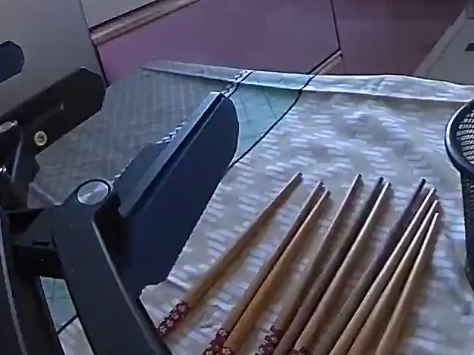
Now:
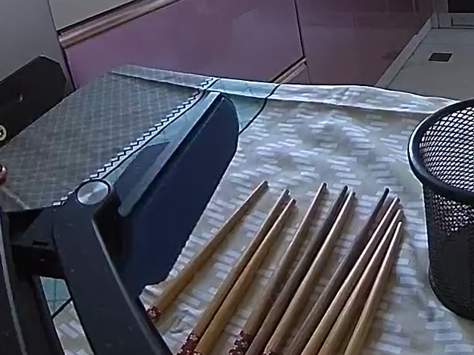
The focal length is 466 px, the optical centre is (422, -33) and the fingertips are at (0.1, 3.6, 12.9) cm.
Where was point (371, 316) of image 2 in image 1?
[406, 311]
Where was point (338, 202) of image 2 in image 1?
[373, 194]
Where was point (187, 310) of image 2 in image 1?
[217, 304]
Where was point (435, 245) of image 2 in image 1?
[472, 237]
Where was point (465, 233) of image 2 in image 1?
out of view
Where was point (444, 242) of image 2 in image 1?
out of view
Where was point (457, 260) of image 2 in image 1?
out of view
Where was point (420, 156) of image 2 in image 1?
[458, 145]
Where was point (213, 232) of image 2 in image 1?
[245, 225]
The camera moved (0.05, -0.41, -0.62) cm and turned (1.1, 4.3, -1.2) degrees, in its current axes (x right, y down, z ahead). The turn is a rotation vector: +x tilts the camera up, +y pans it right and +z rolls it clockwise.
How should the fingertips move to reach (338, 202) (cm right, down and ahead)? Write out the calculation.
Match in image 1: (373, 194)
Lens distortion: too large to triangulate
Estimated depth ~ 29.2 cm
Right of the camera ~ -5.9 cm
Down from the camera ~ 16.5 cm
From the fingertips = (right, down, depth) - fingertips = (-5.9, 16.5, 29.2) - (0.1, 3.6, 12.9) = (-6.0, 12.9, 16.3) cm
Would the fingertips close on that exact spot? no
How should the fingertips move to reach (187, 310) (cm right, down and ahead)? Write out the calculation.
Match in image 1: (217, 304)
Lens distortion: too large to triangulate
Estimated depth ~ 18.7 cm
Right of the camera ~ -13.5 cm
Down from the camera ~ 19.7 cm
From the fingertips = (right, down, depth) - fingertips = (-13.5, 19.7, 18.7) - (0.1, 3.6, 12.9) = (-13.6, 16.1, 5.8) cm
Would the fingertips close on that exact spot? no
